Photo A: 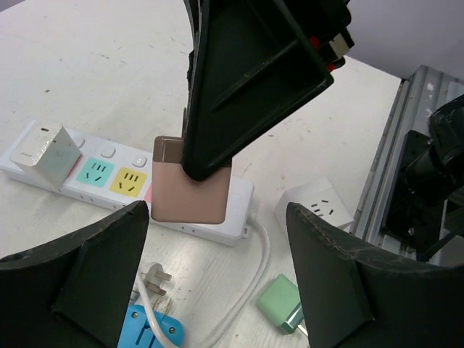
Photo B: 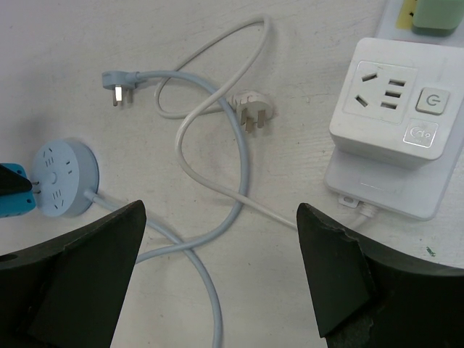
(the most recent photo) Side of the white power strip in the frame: right.
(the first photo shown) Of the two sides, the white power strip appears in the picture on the left.
